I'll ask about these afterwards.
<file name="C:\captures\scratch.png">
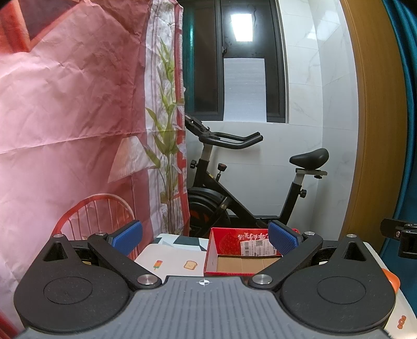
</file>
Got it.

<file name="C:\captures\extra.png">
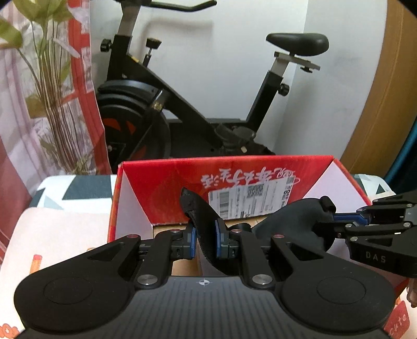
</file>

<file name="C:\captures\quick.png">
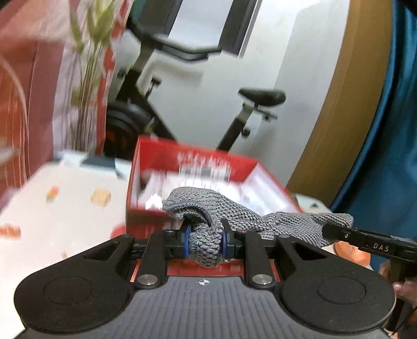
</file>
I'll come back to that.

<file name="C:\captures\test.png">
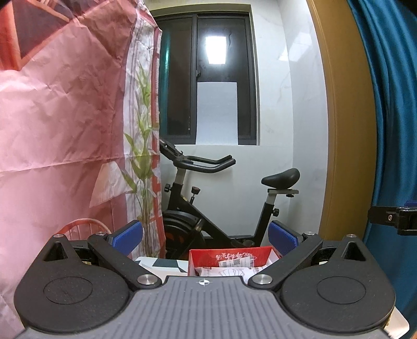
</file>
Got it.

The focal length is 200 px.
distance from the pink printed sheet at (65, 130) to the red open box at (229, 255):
63 cm
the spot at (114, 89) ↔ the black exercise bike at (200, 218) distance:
88 cm
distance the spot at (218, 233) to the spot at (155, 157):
61 cm
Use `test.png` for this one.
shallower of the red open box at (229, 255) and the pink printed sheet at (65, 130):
the pink printed sheet
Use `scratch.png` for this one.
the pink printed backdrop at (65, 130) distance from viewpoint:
32 cm
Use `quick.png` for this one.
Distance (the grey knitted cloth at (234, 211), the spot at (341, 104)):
77 cm
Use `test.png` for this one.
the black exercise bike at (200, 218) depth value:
119 cm
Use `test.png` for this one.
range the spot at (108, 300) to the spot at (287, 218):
156 cm
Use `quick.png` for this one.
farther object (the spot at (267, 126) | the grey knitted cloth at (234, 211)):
the spot at (267, 126)
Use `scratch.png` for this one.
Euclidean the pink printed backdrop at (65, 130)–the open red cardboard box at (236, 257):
64 cm
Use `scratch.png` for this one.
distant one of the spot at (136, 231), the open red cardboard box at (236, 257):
the open red cardboard box at (236, 257)
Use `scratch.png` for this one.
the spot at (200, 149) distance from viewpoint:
138 cm
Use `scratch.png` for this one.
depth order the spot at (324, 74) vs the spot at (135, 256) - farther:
the spot at (324, 74)
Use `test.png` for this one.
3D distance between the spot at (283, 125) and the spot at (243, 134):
33 cm
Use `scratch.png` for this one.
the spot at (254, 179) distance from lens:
137 cm
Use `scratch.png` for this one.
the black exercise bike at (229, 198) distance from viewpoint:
117 cm
